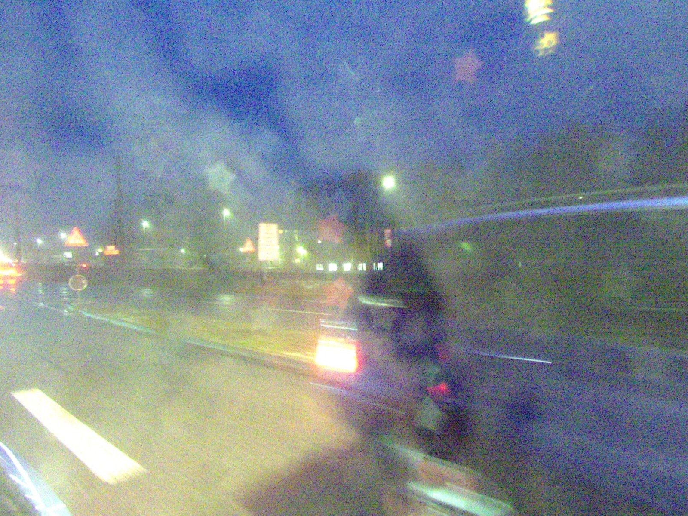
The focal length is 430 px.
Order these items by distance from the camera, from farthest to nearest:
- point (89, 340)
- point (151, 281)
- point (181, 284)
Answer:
point (151, 281) → point (181, 284) → point (89, 340)

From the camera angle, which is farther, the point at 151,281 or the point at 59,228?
the point at 151,281

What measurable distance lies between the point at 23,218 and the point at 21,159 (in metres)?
2.14

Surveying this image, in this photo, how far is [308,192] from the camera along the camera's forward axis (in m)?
70.3

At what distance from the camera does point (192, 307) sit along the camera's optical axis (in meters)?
16.6

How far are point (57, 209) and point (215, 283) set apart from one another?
11.1 metres

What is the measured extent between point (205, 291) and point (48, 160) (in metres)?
9.94

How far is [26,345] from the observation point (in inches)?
347

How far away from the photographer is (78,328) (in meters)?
11.0

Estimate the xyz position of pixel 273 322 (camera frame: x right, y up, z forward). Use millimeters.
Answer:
(-1826, -1628, 11220)

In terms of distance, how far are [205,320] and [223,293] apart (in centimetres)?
1241

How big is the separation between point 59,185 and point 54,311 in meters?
4.94

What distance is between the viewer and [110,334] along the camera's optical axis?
392 inches

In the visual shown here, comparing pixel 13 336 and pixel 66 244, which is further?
pixel 66 244

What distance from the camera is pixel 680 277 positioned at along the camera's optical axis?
56.7 inches

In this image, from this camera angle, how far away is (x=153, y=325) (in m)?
10.4

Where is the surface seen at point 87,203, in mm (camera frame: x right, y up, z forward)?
(-10526, 2170, 18111)

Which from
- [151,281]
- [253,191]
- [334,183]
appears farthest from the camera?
[334,183]

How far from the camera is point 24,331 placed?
1069 cm

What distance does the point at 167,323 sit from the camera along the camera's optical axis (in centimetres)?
1117

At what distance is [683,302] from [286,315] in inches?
480

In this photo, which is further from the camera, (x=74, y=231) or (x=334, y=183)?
(x=334, y=183)

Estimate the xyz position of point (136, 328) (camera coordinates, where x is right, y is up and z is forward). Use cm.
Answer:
(-496, -163, 1048)
